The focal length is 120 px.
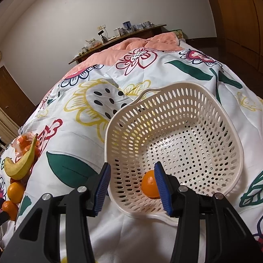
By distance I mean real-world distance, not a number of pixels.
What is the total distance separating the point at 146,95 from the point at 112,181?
0.467 feet

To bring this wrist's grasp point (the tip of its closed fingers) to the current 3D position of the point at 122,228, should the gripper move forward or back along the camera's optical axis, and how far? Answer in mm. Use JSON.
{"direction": "back", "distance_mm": 30}

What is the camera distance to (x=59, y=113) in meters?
0.234

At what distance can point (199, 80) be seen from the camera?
0.806 ft

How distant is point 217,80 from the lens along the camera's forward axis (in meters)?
0.224

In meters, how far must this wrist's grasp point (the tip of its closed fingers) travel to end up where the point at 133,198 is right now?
0.061

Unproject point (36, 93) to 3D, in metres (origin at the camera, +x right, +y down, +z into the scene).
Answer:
(-2.928, -1.171, 2.876)

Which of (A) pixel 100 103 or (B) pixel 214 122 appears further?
(A) pixel 100 103

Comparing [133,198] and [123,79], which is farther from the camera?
[123,79]

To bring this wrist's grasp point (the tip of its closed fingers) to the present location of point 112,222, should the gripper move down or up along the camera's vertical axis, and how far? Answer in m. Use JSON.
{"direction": "down", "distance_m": 0.059}

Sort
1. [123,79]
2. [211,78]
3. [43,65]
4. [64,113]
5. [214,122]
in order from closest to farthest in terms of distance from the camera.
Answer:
[214,122] < [64,113] < [211,78] < [123,79] < [43,65]

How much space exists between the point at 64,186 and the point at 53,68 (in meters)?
3.454

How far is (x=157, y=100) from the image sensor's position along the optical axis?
19.5cm

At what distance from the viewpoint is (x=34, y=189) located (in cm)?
10.7

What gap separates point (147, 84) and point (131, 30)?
7.766 feet

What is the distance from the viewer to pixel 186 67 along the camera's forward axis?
28.6 cm

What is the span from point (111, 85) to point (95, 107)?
125 millimetres

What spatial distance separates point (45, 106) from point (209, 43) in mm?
3402

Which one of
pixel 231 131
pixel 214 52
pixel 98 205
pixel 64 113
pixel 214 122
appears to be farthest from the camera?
pixel 214 52

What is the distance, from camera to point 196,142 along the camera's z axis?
0.182 metres

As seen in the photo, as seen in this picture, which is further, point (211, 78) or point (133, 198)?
point (211, 78)

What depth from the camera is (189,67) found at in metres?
0.285

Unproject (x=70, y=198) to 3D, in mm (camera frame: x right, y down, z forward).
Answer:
(-40, 43, 65)

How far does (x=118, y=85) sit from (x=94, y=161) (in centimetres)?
30.9

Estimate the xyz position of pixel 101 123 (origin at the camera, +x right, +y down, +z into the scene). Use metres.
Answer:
(-0.054, -0.014, 0.217)

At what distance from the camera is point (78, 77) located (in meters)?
0.439

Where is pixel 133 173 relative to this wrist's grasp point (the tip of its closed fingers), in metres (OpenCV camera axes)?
(0.001, 0.029, 0.064)
